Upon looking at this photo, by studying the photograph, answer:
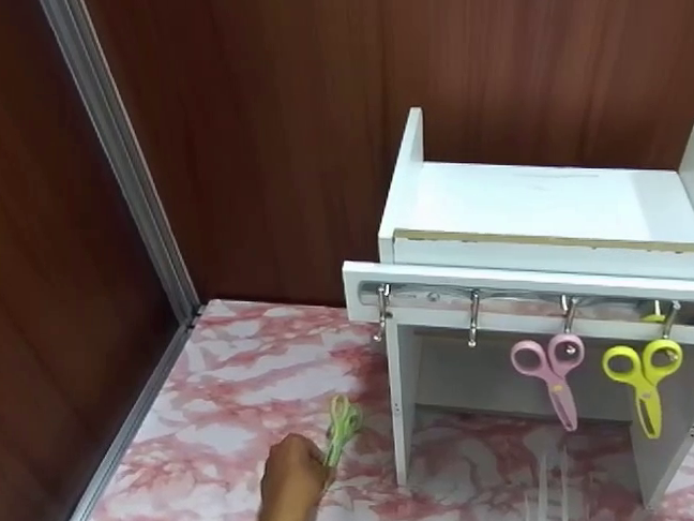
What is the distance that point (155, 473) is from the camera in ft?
2.503

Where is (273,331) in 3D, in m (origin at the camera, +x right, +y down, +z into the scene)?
(-0.122, 0.120, 0.953)

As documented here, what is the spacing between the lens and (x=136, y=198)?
893 millimetres

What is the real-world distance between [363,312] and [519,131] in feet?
1.224

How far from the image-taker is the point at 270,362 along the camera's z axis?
0.898 m

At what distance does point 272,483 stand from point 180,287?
48.4 centimetres

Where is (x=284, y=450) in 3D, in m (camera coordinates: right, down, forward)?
(-0.073, 0.223, 0.653)

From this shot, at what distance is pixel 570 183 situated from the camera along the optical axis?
633mm

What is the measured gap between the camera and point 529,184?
2.089 ft

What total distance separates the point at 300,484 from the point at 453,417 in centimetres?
26.8

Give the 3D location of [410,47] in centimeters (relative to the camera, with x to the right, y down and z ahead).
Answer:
(7.6, -24.8, 68.5)

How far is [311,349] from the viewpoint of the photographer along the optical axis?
3.003ft

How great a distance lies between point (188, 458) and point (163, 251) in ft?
1.162

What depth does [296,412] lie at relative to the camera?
815 mm

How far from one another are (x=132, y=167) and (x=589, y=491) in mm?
774

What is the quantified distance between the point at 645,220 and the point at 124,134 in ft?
2.264

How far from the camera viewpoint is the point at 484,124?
28.88 inches

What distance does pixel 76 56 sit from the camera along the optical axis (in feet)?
2.497
